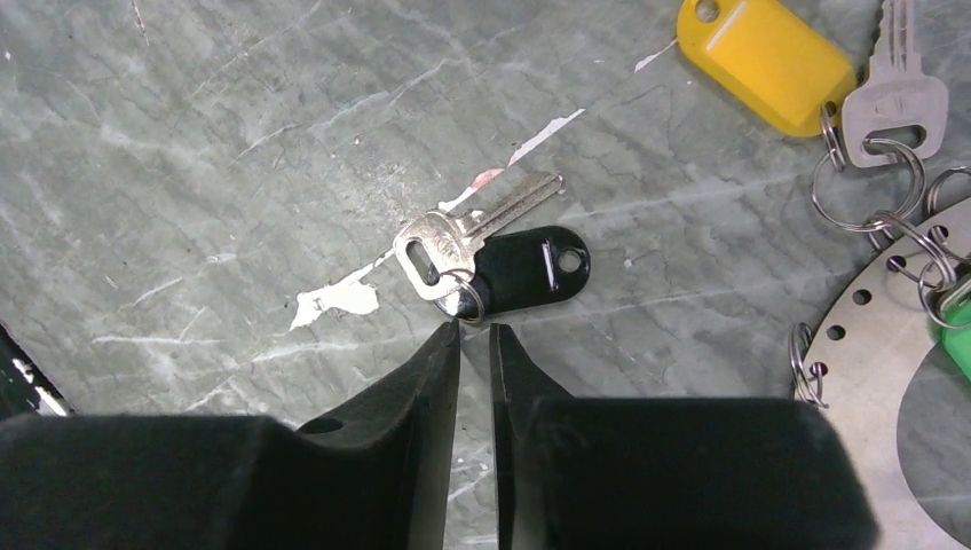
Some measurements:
Operator: For alignment with the yellow tag, is a left correction of the hand required? (Y/N)
Robot: N
Operator: How big is the sideways gap from the hand to the key located at 450,237, and which way?
Robot: 0.7 centimeters left
Operator: By how much should the gripper move forward to bring its tips level with the key located at 450,237?
Robot: 2.2 centimeters
Operator: How far should the end effector advance along its axis to be level with the yellow tag?
Robot: 3.9 centimeters
